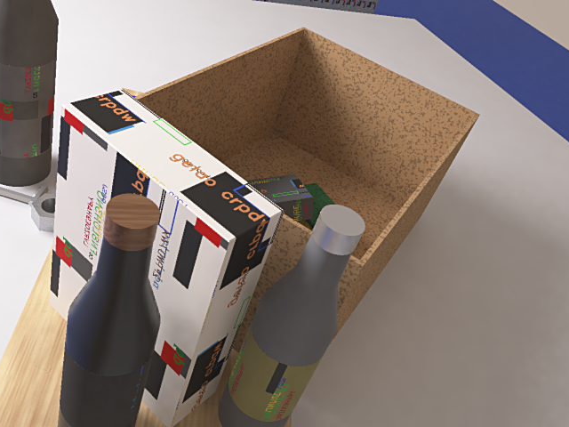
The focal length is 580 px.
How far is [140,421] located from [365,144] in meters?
0.496

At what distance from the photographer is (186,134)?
0.650m

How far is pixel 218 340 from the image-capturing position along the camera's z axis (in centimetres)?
43.8

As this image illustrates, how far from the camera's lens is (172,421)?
470 millimetres

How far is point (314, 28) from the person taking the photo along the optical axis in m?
1.297

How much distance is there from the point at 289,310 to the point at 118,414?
14.1 cm

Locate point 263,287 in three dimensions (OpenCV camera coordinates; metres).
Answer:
(-0.018, 0.064, 0.503)

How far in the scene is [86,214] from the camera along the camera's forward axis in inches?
17.19

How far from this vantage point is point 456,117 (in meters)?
0.743

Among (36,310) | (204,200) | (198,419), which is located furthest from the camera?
(36,310)

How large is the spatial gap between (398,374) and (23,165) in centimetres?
45.9

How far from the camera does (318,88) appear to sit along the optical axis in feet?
2.683

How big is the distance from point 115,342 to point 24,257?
268 mm

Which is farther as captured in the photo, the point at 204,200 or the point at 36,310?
the point at 36,310

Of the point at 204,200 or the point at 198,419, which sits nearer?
the point at 204,200

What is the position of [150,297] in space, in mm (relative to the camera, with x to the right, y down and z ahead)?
(-84, 53, 362)

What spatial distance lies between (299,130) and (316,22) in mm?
560

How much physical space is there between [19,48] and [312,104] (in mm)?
415

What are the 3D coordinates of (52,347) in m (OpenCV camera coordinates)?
(-0.204, 0.118, 0.501)

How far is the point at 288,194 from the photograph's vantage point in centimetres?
65.5

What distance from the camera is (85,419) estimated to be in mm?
400

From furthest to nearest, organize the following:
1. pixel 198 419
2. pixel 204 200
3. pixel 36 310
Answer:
pixel 36 310 > pixel 198 419 > pixel 204 200
